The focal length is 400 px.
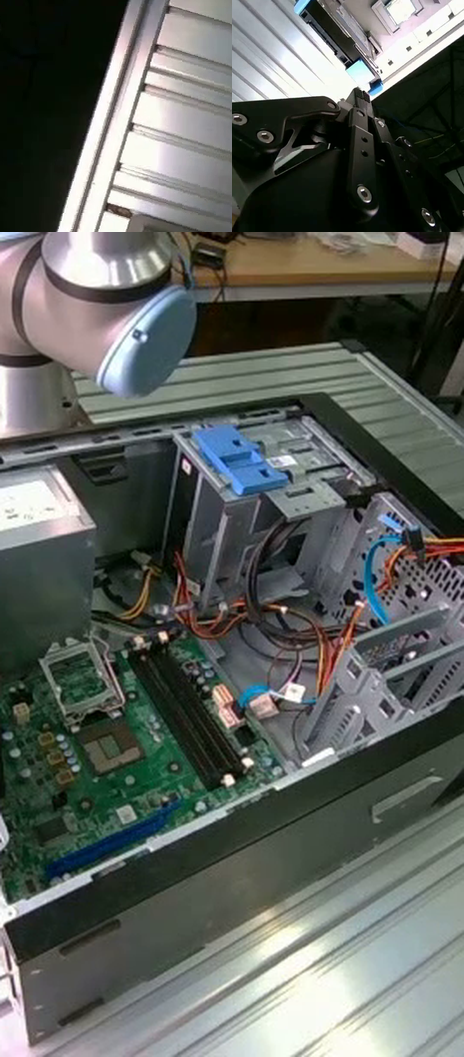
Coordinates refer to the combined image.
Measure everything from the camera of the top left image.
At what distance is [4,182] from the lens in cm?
122.9

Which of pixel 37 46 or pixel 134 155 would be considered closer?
pixel 134 155

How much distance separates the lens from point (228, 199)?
35.7 centimetres

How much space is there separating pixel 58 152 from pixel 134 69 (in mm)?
874

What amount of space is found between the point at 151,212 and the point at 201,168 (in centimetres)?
6.3

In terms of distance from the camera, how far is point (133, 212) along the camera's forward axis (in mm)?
372

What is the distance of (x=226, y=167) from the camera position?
0.362 meters

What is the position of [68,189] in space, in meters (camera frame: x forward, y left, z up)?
(1.202, 0.143, -0.225)

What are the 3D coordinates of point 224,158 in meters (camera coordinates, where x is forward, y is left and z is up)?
(0.364, -0.103, -0.040)

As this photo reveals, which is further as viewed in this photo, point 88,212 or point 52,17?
point 52,17

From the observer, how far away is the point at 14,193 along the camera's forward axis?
4.004 feet

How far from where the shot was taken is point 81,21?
4.214 feet

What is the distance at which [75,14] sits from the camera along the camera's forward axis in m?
1.291

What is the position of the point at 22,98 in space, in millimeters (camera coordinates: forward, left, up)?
(1264, 281, 50)

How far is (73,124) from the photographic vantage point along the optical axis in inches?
48.52

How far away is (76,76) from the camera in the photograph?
1.256m

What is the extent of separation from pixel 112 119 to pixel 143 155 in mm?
46

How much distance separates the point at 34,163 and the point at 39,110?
162mm

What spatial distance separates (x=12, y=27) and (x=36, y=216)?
0.586m

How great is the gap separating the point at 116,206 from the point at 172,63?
148 millimetres

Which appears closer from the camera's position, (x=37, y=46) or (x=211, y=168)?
(x=211, y=168)
